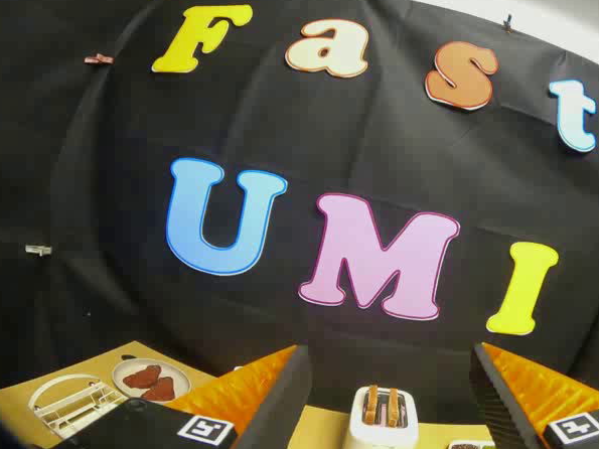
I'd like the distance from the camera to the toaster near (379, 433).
about 42.2 centimeters
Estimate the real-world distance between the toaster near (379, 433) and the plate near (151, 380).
about 51.6 centimeters
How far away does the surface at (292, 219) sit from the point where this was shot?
about 76.9 centimeters
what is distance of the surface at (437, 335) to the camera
about 71.5 centimeters
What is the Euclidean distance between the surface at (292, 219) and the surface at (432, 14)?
about 78.7 centimeters
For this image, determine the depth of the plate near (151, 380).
about 63.0 centimeters
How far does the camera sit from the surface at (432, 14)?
about 72.5 centimeters
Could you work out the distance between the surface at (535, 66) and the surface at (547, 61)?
about 6.4 centimeters
